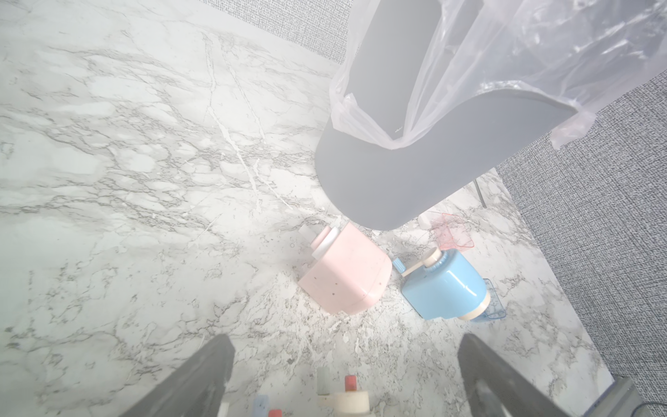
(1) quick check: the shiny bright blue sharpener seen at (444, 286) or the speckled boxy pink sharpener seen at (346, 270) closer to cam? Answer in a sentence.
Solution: Of the shiny bright blue sharpener seen at (444, 286) and the speckled boxy pink sharpener seen at (346, 270), the camera is closer to the speckled boxy pink sharpener.
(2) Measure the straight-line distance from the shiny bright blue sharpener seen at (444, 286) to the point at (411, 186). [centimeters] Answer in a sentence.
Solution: The distance from the shiny bright blue sharpener seen at (444, 286) to the point at (411, 186) is 11.3 centimetres.
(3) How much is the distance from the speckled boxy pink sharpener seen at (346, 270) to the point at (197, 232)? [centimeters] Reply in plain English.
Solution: Straight-line distance, the speckled boxy pink sharpener seen at (346, 270) to the point at (197, 232): 14.7 centimetres.
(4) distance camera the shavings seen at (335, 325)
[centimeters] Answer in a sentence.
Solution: The shavings seen at (335, 325) are at a depth of 24.7 centimetres.
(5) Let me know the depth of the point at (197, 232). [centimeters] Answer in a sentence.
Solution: The camera sees the point at (197, 232) at a depth of 22.3 centimetres.
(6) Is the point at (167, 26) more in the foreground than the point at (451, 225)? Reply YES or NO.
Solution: YES
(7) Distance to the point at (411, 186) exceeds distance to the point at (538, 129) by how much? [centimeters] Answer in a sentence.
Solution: Depth-wise, the point at (411, 186) exceeds the point at (538, 129) by 6.0 centimetres.
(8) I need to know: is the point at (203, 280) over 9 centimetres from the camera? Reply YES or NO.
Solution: YES
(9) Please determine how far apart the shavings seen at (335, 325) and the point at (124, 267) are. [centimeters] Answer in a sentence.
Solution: Measured in 3D, the distance from the shavings seen at (335, 325) to the point at (124, 267) is 19.1 centimetres.
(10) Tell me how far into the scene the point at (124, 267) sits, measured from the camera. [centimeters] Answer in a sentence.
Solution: Looking through the camera, the point at (124, 267) is about 18.5 centimetres away.
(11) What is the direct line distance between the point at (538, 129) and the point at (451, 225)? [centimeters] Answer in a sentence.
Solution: The distance from the point at (538, 129) to the point at (451, 225) is 26.9 centimetres.
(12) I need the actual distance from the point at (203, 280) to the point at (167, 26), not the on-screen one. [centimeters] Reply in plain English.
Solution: Straight-line distance, the point at (203, 280) to the point at (167, 26): 33.8 centimetres.
